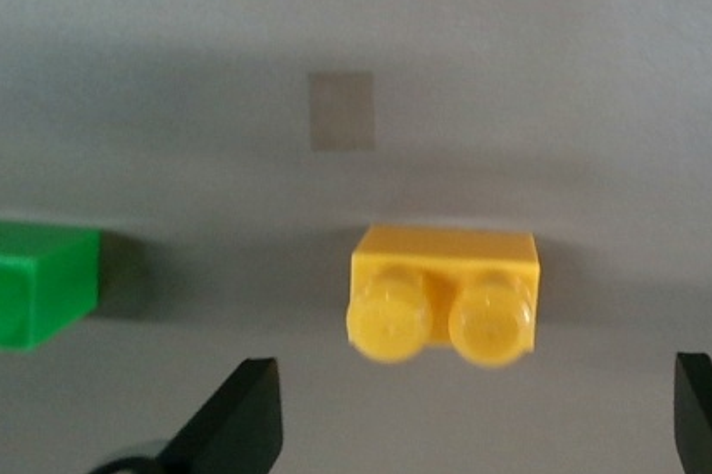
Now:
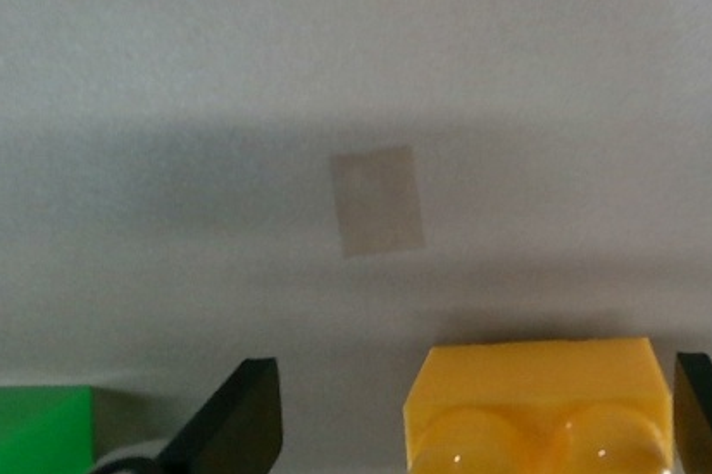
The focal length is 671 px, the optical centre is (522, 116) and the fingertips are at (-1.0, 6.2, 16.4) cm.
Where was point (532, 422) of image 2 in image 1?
[442, 277]
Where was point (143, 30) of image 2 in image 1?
out of view
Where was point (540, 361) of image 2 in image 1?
[452, 239]
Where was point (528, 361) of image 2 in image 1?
[443, 239]
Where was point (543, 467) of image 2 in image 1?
[446, 309]
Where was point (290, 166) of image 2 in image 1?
[276, 77]
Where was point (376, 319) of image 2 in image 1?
[332, 199]
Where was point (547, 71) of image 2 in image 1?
[483, 29]
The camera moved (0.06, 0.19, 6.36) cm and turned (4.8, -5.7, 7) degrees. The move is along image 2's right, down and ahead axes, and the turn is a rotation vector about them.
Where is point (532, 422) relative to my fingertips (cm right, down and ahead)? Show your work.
In image 1: (442, 277)
Lens distortion: small
Without the rotation = (442, 277) rotated by (-4.8, 5.7, -7) degrees = (532, 341)
Disparity in y = 341 − 422 = -81 px
Pixels from centre = 341 − 116 = 225 px
Depth = (focal length × move down − pixels from centre × move ahead) ÷ disparity = (671 × 0.19 − 225 × 6.36) ÷ (-81) = (127.49 − 1431) ÷ (-81) = -1303.51 ÷ (-81) = 16.1 cm
Right of the camera = (x − centre x) × depth ÷ focal length = (532 − 522) × 16.1 ÷ 671 = 0.2 cm
Down from the camera = (y − centre y) × depth ÷ focal length = (422 − 116) × 16.1 ÷ 671 = 7.3 cm
From the fingertips = (right, down, depth) − fingertips = (0.2, 7.3, 16.1) − (-1.0, 6.2, 16.4) = (1.2, 1.1, -0.3) cm
Between the fingers? maybe
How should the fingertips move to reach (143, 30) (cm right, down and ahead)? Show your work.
In image 1: out of view, so can't triangulate
Estimated depth ≈ 19.3 cm
Right of the camera = (x − centre x) × depth ÷ focal length = (143 − 522) × 19.3 ÷ 671 = -10.9 cm
Down from the camera = (y − centre y) × depth ÷ focal length = (30 − 116) × 19.3 ÷ 671 = -2.5 cm
From the fingertips = (right, down, depth) − fingertips = (-10.9, -2.5, 19.3) − (-1.0, 6.2, 16.4) = (-9.9, -8.7, 2.9) cm
Between the fingers? no
